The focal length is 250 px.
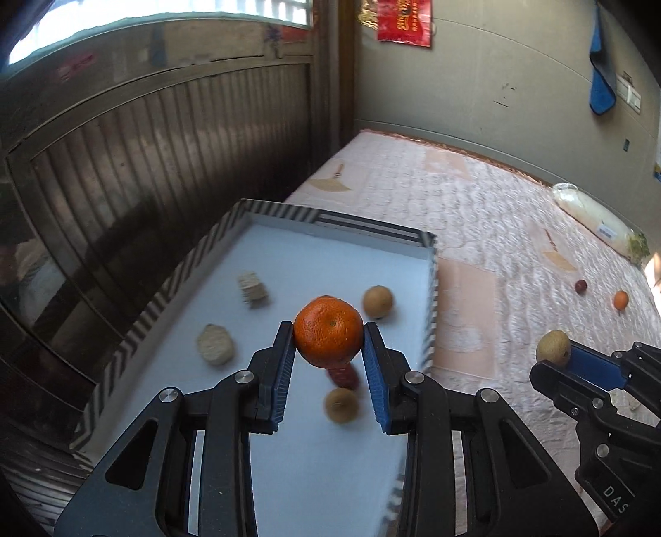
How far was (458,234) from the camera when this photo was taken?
0.30 meters

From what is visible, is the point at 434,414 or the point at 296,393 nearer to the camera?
the point at 434,414

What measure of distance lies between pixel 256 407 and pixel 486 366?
0.20 m

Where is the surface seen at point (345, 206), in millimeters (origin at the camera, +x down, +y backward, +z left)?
(-86, -337, -25)

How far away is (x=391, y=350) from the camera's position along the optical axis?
98mm

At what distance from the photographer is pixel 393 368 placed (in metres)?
0.09

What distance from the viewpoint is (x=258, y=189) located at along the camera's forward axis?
475 mm

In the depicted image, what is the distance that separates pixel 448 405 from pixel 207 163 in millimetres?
390

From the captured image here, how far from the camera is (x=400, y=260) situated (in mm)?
263

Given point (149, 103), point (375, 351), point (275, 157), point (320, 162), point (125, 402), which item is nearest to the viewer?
point (375, 351)

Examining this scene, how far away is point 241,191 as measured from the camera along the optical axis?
0.42 m

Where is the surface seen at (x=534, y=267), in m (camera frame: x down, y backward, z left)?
(-0.004, -0.258, -0.280)

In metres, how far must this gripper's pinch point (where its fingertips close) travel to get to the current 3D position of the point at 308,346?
0.02

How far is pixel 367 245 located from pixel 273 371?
0.693ft

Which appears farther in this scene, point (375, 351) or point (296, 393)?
point (296, 393)

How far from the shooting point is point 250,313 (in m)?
0.22

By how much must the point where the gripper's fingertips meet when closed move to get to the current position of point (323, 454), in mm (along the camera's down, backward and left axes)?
(89, -8, 2)

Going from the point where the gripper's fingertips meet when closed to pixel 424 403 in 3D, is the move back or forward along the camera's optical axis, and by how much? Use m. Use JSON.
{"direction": "back", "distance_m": 0.064}

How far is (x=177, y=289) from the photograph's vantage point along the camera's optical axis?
0.686 ft

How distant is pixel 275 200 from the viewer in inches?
21.57

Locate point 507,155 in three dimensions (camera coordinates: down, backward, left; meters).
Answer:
(-0.370, -0.608, -0.586)

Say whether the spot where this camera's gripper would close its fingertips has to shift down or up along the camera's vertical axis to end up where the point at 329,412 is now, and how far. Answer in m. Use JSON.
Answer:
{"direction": "down", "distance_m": 0.056}

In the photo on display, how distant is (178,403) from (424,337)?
17.9 centimetres

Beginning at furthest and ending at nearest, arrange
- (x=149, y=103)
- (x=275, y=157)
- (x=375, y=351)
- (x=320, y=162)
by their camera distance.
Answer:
1. (x=320, y=162)
2. (x=275, y=157)
3. (x=149, y=103)
4. (x=375, y=351)

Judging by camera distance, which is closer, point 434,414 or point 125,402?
point 434,414

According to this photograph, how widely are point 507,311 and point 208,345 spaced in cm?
28.3

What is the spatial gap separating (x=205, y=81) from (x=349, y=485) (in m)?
0.46
